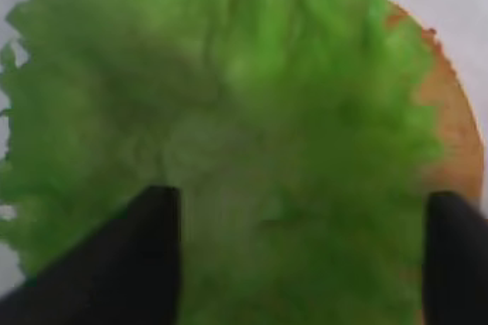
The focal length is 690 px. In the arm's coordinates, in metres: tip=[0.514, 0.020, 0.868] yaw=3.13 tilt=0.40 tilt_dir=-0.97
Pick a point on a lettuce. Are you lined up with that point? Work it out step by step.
Lettuce: pixel (215, 190)
Going straight down, the gripper lands at: (339, 193)
Error right in the image ≈ -0.028 m
Error up in the image ≈ 0.000 m
Image right, in the arm's axes = (cos(yaw), sin(yaw)) = (cos(3.13), sin(3.13)) = (-1.000, 0.012)
Image up, in the arm's axes = (-sin(yaw), cos(yaw)) = (-0.012, -1.000)
Move = error right × image right + error up × image up = -0.028 × (-1.000, 0.012) + 0.000 × (-0.012, -1.000) = (0.028, 0.000) m
Goal = tip + move = (0.514, 0.020) + (0.028, 0.000) = (0.542, 0.020) m
Length of the move = √(0.028² + 0.000²) = 0.028 m
Lined up (within 0.02 m)? 0.028 ≥ 0.02, so no
